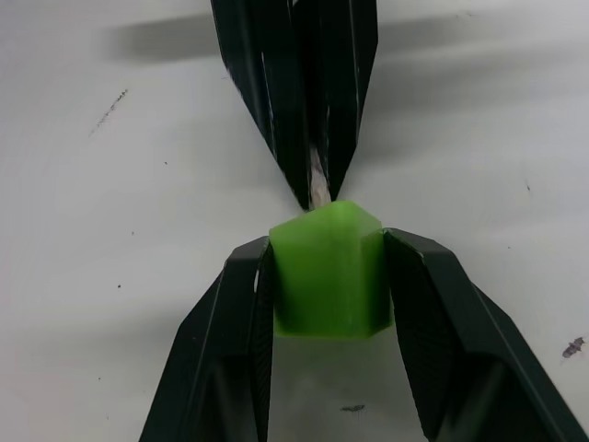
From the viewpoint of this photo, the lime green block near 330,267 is 7.9 cm away.
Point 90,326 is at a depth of 9.5 cm.
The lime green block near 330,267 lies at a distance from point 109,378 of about 6.5 cm.
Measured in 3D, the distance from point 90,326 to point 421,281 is 8.5 cm.
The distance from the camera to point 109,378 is 9.2 cm.
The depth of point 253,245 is 8.9 cm.
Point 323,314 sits 8.0 cm from the camera.
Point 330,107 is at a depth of 8.3 cm.
